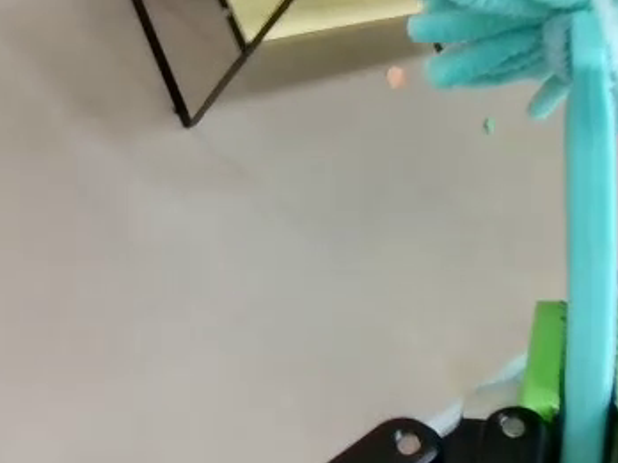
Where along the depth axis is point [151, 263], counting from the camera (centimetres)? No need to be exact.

63 centimetres

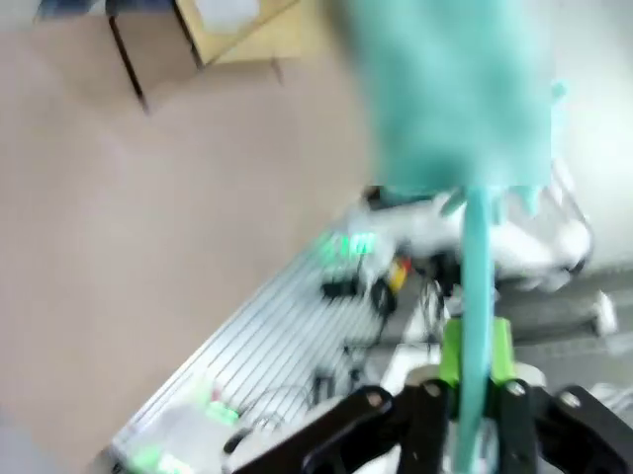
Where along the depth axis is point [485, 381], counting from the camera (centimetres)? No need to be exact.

10 centimetres

